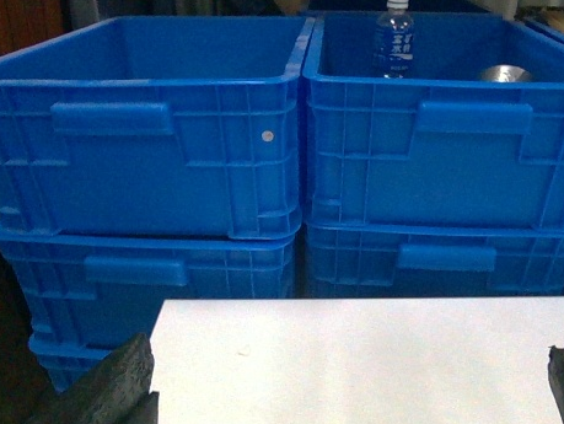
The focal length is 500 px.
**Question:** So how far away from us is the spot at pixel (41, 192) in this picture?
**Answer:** 49.5 cm

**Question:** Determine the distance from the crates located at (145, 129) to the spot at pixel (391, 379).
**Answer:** 29.6 cm

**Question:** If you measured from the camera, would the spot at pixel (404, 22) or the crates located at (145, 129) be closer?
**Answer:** The crates located at (145, 129)

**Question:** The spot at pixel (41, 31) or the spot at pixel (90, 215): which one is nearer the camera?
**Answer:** The spot at pixel (90, 215)

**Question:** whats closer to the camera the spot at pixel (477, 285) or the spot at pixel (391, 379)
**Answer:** The spot at pixel (391, 379)

